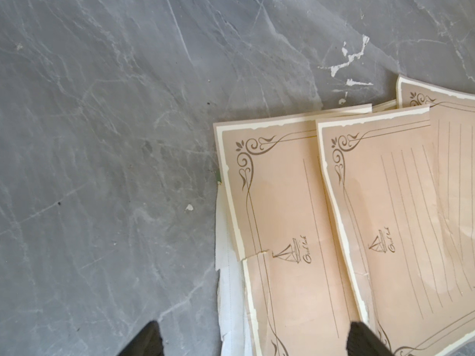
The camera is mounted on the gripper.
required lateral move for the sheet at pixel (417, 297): right
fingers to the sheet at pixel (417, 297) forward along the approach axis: 8 centimetres
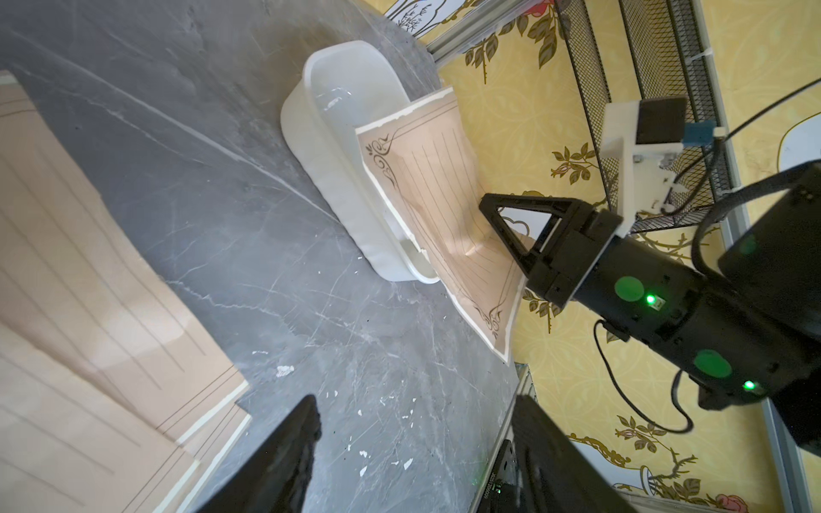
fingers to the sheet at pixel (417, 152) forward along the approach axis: 19 centimetres
